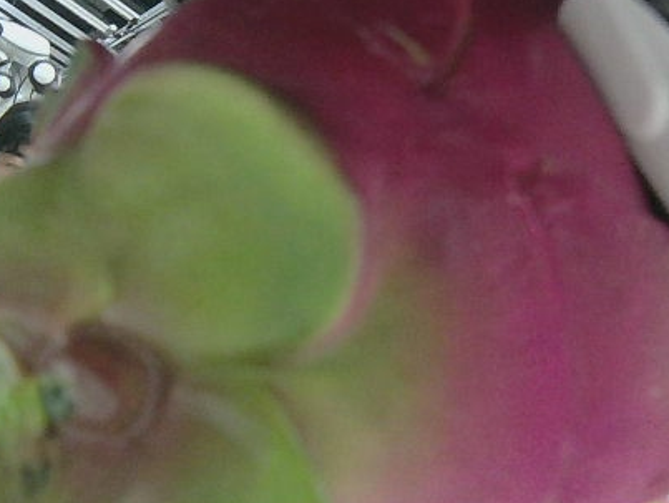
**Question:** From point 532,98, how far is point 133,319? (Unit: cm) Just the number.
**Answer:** 4.8

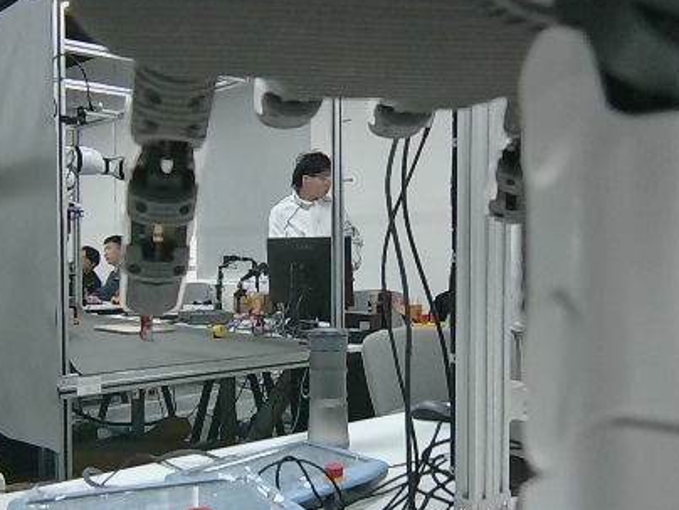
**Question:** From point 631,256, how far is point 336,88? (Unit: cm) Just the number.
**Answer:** 5.6

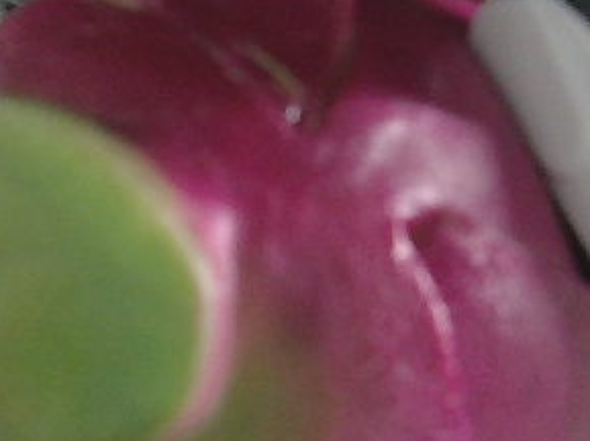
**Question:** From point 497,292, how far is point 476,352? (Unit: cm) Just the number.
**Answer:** 0.5

